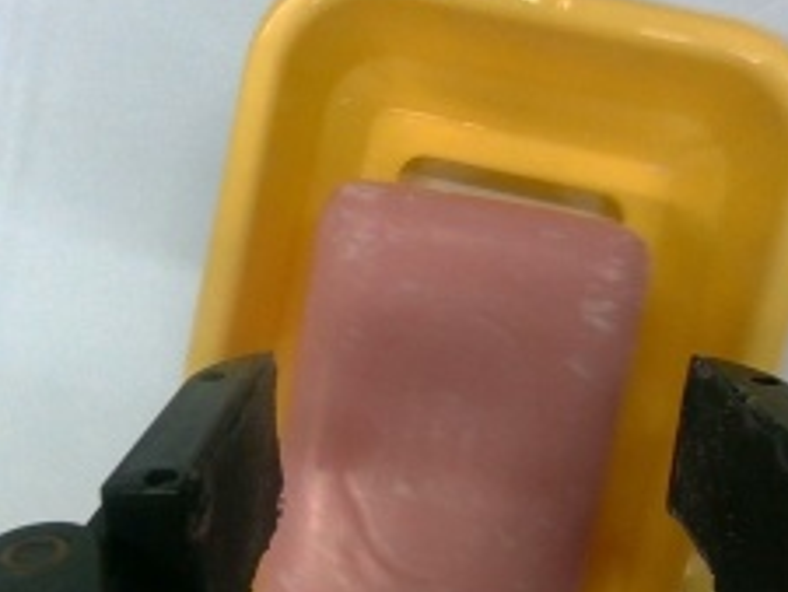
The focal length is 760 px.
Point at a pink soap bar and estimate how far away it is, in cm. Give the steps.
Location: (471, 313)
Endpoints: (292, 402), (605, 465)
Size in the image = sqrt((605 - 292)^2 + (465 - 402)^2) = 319 px
Actual size: about 5.0 cm
Depth = focal length * actual size / size in the image = 760 * 5.0 / 319 = 11.9 cm
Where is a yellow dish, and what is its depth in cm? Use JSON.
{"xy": [558, 85], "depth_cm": 13.0}
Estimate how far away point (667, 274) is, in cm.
13.9
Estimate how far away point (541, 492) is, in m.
0.117
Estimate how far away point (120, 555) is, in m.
0.069
